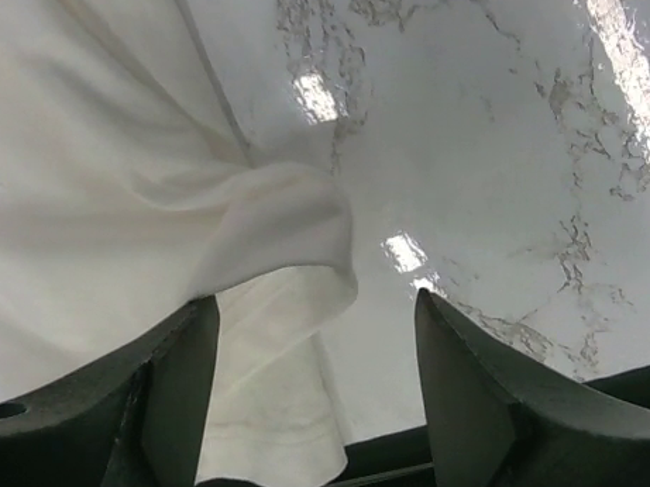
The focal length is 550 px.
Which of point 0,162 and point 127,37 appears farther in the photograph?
point 0,162

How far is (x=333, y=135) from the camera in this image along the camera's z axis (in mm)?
170

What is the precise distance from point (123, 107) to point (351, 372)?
0.120 m

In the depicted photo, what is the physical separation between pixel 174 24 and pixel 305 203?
0.072 m

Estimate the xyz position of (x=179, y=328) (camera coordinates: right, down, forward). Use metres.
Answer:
(-0.030, 0.018, 0.115)

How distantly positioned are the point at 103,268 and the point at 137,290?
1.5 cm

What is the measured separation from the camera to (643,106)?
0.476ft

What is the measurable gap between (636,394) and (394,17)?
14.2 cm

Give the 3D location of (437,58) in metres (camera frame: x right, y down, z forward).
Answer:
(0.031, -0.051, 0.153)

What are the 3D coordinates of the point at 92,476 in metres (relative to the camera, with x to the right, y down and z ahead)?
(-0.029, 0.029, 0.068)

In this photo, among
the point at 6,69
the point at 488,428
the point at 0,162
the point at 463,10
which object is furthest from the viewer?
the point at 0,162

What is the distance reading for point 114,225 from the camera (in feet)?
0.619

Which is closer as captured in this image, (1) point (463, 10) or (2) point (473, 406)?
(2) point (473, 406)

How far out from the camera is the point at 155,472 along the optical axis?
0.307 ft

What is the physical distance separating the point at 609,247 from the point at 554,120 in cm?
4.2

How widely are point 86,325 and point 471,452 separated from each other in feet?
0.538

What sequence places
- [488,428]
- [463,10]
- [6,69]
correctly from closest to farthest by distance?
[488,428], [463,10], [6,69]

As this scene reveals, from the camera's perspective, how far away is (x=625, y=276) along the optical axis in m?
0.165

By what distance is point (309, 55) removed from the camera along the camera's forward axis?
16.2cm

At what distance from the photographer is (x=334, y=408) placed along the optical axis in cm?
21.6

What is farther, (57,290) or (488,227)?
(57,290)

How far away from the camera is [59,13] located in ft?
0.505

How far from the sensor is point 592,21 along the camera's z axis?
5.51 inches
